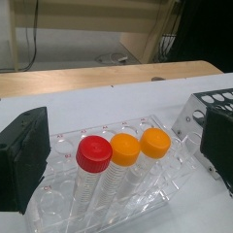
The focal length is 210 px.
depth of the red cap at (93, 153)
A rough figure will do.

About 121 millimeters.

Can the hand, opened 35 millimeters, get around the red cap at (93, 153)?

Yes.

